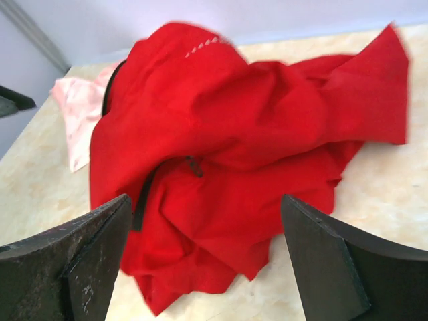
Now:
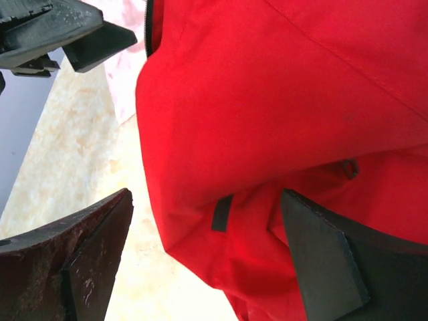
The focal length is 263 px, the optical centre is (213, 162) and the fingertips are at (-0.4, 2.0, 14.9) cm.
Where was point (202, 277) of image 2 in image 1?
[123, 269]
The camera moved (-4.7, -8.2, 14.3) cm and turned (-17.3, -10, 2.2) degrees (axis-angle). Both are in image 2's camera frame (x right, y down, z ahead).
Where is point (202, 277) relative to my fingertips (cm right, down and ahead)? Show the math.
In image 1: (123, 269)
Lens distortion: small
Without the rotation = (123, 269) rotated by (17.3, 10, -2.2) degrees = (179, 184)
Parallax in y = 184 - 277 = -93 px
Pixels from centre = 184 - 162 = 22 px
Depth = (focal length * move down - pixels from centre * move ahead) / parallax = (263 * (-8.2) - 22 * 14.3) / (-93) = (-2156.6 - 314.6) / (-93) = -2471.2 / (-93) = 26.6 cm
Right of the camera = (x - centre x) * depth / focal length = (202 - 213) * 26.6 / 263 = -1.1 cm
Down from the camera = (y - centre y) * depth / focal length = (277 - 162) * 26.6 / 263 = 11.6 cm
From the fingertips = (right, down, depth) - fingertips = (-1.1, 11.6, 26.6) - (-0.4, 2.0, 14.9) = (-0.7, 9.6, 11.7) cm
Between the fingers? no
